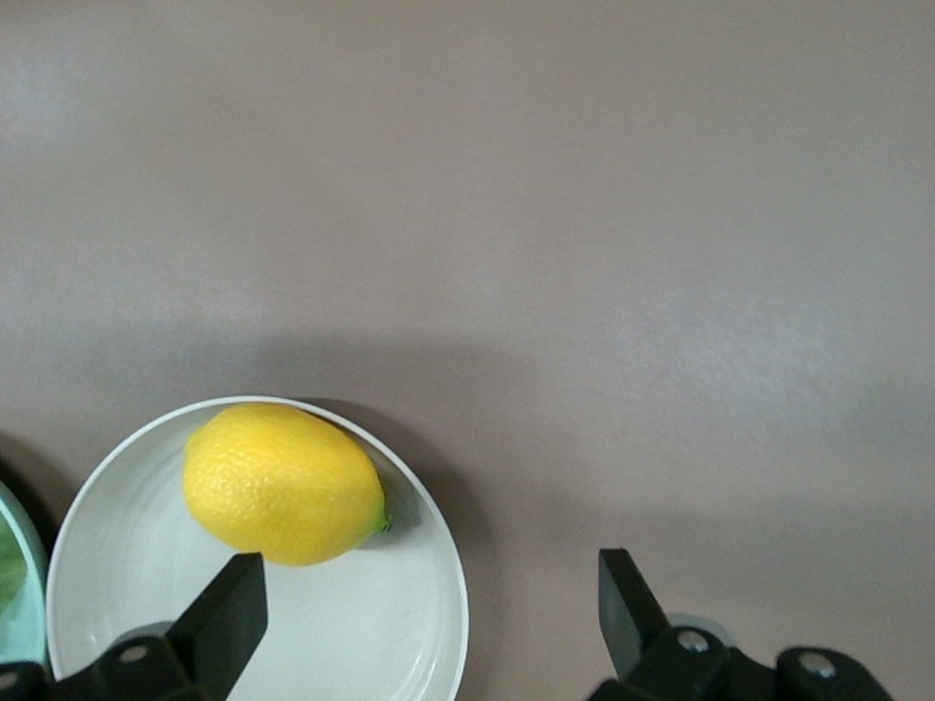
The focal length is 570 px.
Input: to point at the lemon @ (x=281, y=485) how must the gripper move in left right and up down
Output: 6.3cm to the left and 0.1cm up
